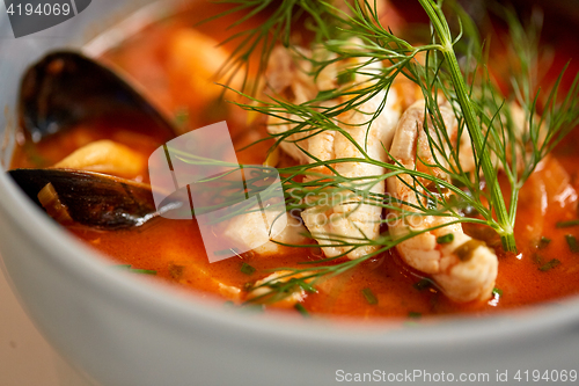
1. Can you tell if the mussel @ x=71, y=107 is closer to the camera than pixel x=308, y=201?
no
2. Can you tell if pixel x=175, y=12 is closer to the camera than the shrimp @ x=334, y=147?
no
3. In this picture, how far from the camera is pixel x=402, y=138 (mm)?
Pixel x=402, y=138 sits about 158 millimeters away.
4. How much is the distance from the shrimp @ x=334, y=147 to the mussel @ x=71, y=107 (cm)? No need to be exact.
The distance is about 7 centimeters.
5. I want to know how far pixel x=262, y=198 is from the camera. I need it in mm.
That's 157 millimeters.
